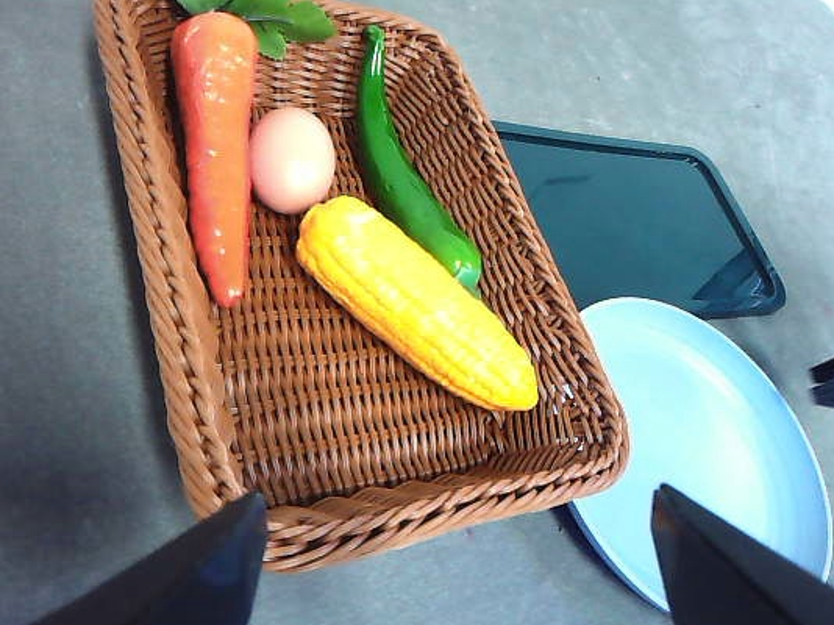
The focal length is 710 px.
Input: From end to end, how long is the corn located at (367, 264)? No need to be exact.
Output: Approximately 14 centimetres.
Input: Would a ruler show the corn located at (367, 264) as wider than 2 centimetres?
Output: Yes.
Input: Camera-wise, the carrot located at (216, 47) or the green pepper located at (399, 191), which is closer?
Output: The carrot.
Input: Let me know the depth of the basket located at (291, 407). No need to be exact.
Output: Approximately 31 centimetres.
